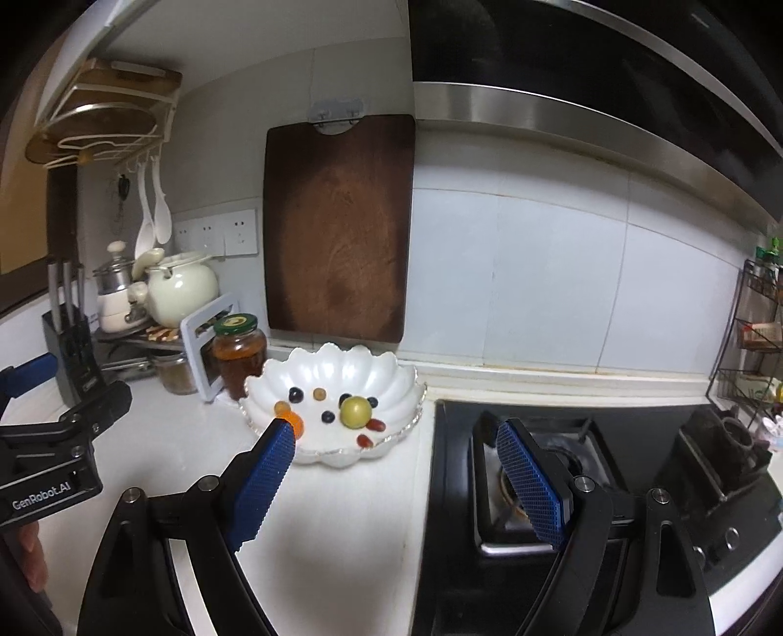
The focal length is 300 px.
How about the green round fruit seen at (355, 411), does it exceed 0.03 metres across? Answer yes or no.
yes
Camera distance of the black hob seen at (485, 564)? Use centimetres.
24.0 centimetres
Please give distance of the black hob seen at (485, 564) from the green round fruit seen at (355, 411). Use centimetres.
27.3 centimetres
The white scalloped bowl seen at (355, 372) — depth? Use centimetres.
55.4 centimetres
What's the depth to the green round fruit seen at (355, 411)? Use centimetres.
42.6 centimetres
